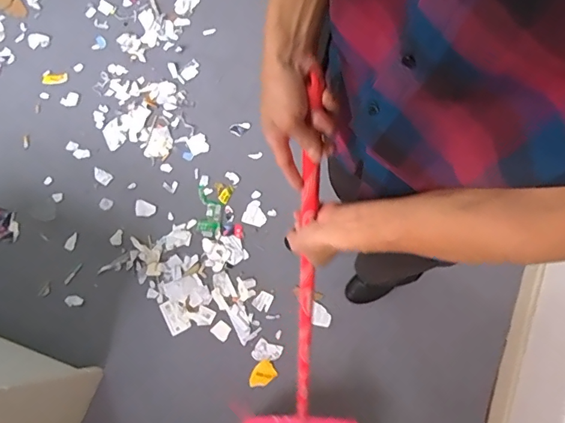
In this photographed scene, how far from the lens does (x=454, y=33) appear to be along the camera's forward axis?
11.34 inches

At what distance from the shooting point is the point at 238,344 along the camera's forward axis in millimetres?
1350

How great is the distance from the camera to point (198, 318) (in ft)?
4.46

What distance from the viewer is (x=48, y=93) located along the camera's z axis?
154.5cm

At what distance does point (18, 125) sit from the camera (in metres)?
1.51

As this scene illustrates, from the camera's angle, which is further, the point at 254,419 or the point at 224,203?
the point at 224,203

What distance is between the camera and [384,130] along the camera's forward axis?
0.43m

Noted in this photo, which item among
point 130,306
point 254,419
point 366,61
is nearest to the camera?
point 366,61

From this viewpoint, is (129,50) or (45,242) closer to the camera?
(45,242)

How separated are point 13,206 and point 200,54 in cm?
79.1

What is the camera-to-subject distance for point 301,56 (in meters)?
0.47

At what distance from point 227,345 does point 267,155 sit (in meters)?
0.59

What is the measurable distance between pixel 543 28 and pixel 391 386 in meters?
1.16

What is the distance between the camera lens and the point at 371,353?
1233 millimetres

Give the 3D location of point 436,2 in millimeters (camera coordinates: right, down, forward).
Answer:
(94, -128, 282)

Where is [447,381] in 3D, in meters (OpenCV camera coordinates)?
(0.446, 0.460, 1.263)

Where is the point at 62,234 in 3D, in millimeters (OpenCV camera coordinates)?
(-685, 71, 1430)

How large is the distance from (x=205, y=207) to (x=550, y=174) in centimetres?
121.7

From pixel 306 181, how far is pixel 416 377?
0.91 meters

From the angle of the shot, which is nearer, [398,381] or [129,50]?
[398,381]

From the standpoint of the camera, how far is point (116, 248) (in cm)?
141.9

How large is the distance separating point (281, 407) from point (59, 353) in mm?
645

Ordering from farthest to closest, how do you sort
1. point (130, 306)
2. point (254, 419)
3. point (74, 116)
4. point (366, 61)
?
point (74, 116)
point (130, 306)
point (254, 419)
point (366, 61)
